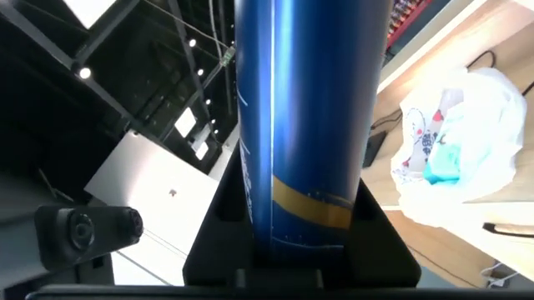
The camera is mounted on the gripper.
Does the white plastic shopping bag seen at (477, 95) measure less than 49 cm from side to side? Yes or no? Yes
